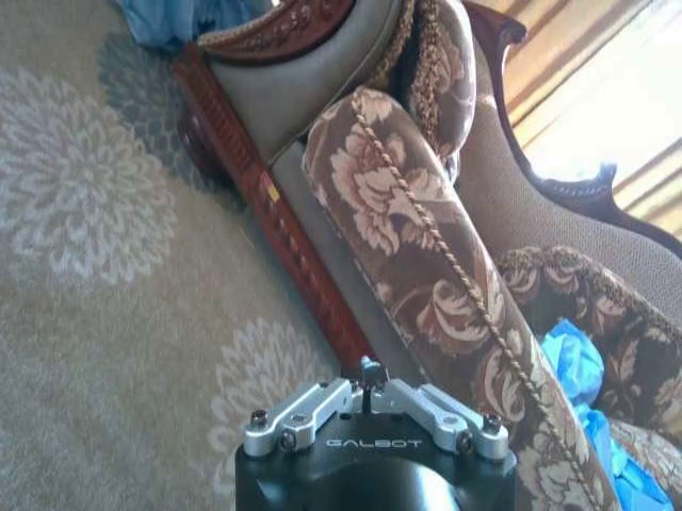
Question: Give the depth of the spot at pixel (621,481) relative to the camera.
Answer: In camera coordinates, the spot at pixel (621,481) has a depth of 94.7 centimeters.

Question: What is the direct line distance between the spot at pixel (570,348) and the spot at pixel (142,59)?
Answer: The direct distance between the spot at pixel (570,348) and the spot at pixel (142,59) works out to 134.8 centimeters.

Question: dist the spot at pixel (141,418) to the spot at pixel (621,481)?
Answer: The spot at pixel (141,418) and the spot at pixel (621,481) are 118.2 centimeters apart.

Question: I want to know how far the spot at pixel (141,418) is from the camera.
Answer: The camera sees the spot at pixel (141,418) at a depth of 50.4 centimeters.

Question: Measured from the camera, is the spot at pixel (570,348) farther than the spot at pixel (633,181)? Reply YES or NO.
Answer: NO

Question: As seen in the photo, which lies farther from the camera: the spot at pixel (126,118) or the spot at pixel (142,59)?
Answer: Comparing the spot at pixel (126,118) with the spot at pixel (142,59), the object at greater depth is the spot at pixel (142,59).

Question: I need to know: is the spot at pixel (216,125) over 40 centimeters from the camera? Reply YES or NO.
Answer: YES

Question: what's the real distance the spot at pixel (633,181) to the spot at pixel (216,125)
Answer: The distance of the spot at pixel (633,181) from the spot at pixel (216,125) is about 212.8 centimeters.

